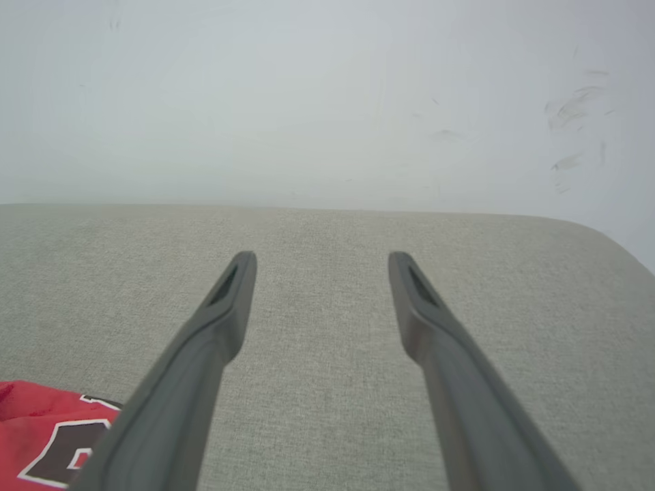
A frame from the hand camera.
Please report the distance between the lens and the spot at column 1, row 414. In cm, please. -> 21.3
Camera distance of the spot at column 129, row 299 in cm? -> 31.5
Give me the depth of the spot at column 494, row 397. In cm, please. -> 6.1
